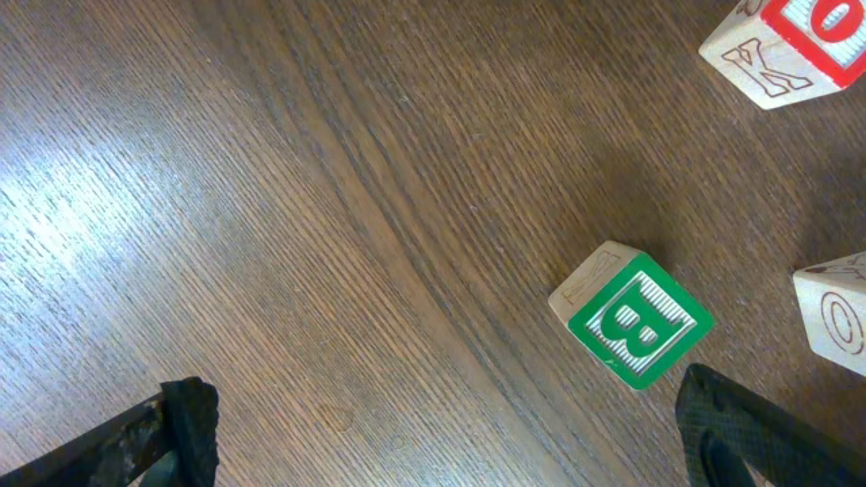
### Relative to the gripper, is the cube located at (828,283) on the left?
No

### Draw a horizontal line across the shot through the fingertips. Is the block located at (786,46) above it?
Yes.

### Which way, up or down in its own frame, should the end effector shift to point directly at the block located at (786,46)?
Go up.

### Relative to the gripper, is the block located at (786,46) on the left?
No

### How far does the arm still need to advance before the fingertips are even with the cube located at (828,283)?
About 0.04 metres along the axis.

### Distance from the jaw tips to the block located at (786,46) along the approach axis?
Close to 0.05 metres.

